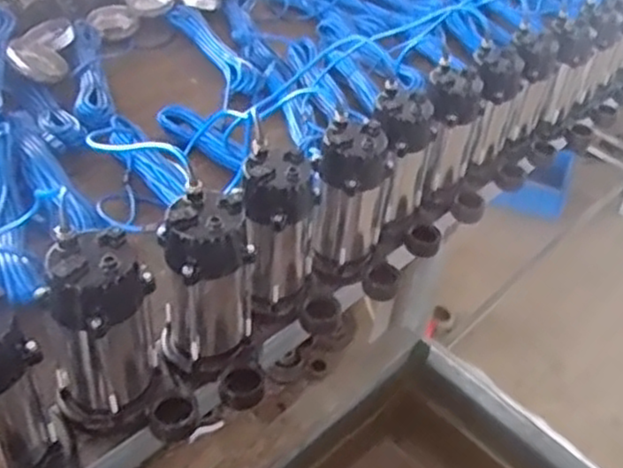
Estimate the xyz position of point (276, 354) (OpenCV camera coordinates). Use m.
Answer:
(-0.047, 0.165, 0.979)

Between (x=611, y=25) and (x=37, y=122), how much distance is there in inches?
42.54

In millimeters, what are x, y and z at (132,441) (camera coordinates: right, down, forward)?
(-201, 235, 827)

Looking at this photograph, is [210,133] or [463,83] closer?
[463,83]

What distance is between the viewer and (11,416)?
2.541ft

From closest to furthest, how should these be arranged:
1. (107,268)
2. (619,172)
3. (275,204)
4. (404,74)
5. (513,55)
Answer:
(107,268) → (275,204) → (513,55) → (404,74) → (619,172)

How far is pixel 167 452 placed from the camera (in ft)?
5.364

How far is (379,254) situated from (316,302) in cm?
18.3

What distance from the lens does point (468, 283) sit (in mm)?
2063

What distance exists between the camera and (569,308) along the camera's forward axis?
1949 mm

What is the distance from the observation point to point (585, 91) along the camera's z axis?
1.387 meters

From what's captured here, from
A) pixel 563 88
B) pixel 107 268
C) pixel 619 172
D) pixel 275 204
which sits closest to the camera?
pixel 107 268

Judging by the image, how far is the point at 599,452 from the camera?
1791mm

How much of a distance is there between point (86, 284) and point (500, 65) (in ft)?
2.479

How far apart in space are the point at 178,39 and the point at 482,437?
0.963m

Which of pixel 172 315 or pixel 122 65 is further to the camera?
pixel 122 65

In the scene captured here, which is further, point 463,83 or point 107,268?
point 463,83

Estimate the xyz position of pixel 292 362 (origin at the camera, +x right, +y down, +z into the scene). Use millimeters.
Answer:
(-46, 322, 1787)

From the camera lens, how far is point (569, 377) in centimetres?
191.0

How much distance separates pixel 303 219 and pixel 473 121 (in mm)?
385

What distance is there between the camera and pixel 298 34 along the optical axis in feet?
5.151

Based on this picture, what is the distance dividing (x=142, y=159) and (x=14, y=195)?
7.42 inches

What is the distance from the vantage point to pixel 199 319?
850 mm
